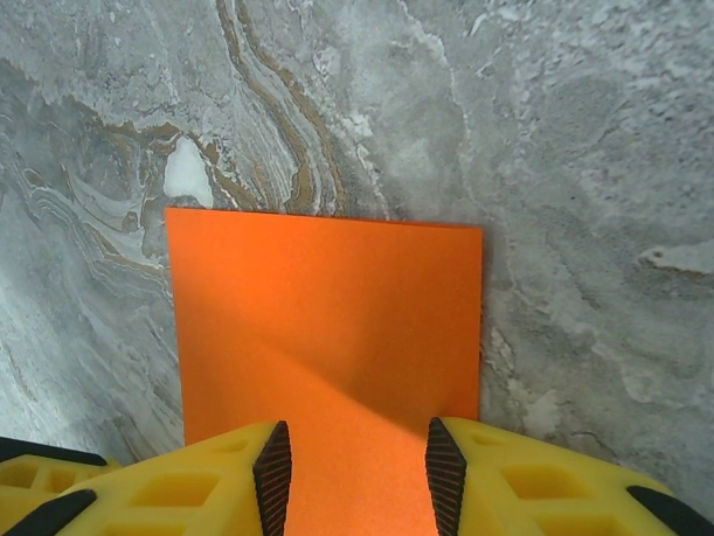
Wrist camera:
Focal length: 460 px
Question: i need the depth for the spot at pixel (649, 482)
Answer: Close to 6.4 cm.

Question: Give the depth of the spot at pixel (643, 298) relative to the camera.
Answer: I'd say 7.0 cm.

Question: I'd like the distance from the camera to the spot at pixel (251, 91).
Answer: Approximately 10.7 cm.

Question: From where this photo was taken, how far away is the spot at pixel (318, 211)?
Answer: 10.2 cm.

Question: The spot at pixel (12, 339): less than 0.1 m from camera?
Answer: nope

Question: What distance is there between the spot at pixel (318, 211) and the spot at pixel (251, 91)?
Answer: roughly 3.4 cm

